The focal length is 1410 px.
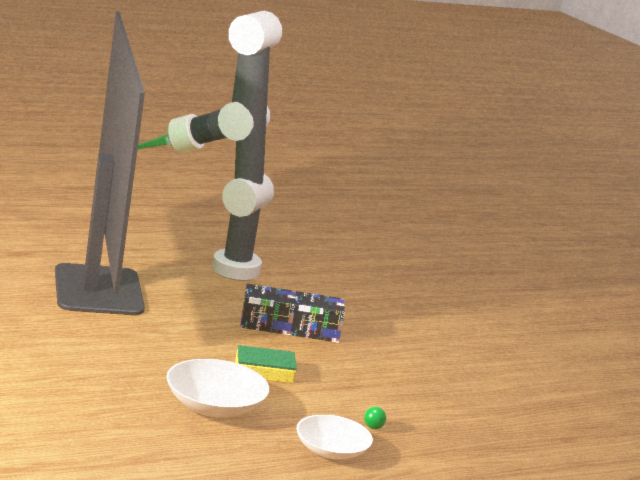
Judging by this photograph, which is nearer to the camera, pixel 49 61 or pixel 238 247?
pixel 238 247

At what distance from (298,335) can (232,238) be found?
0.32 meters

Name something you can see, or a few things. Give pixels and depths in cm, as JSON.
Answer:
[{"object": "sponge", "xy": [268, 362], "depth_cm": 258.5}, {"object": "monitor", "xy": [110, 197], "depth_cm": 272.7}]

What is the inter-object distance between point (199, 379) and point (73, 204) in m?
0.91

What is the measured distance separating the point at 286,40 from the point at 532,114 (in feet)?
3.31

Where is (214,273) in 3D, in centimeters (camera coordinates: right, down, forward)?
(-22.6, 7.2, 302.8)

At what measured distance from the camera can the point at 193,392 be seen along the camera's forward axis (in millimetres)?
2484

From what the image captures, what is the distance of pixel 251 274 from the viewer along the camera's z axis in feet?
9.90

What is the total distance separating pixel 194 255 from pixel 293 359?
0.57m

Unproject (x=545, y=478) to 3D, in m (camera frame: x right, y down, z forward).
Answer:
(0.386, 0.408, 2.419)

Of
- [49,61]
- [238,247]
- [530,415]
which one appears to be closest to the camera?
[530,415]

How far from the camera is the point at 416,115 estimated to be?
4.58 m

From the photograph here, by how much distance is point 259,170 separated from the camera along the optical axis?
295.8cm

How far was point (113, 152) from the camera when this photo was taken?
2.74 metres

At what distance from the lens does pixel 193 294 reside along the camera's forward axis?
2.90m

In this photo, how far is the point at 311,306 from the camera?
2776 millimetres

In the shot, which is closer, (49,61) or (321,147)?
(321,147)

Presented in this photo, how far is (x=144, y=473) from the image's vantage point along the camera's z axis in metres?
2.21
